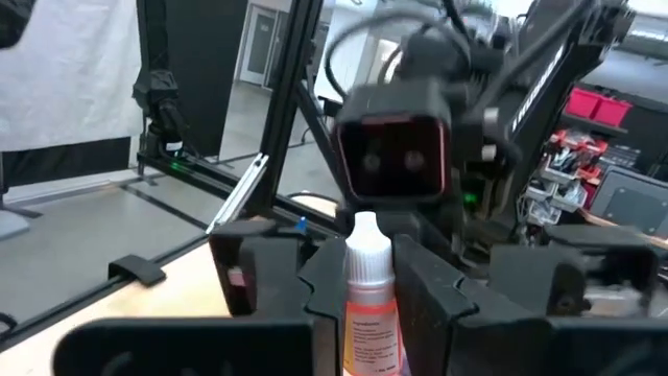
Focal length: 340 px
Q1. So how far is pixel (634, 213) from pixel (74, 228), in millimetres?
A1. It's about 2945 millimetres.

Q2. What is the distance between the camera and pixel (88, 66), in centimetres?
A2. It's about 196.0 centimetres away.

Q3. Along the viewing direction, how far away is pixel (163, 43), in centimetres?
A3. The camera is 57.1 centimetres from pixel (163, 43).

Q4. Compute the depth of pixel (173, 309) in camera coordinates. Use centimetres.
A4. Estimated at 34.1 centimetres.

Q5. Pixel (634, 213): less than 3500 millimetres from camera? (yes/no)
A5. yes

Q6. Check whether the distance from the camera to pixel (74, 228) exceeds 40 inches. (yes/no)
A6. yes

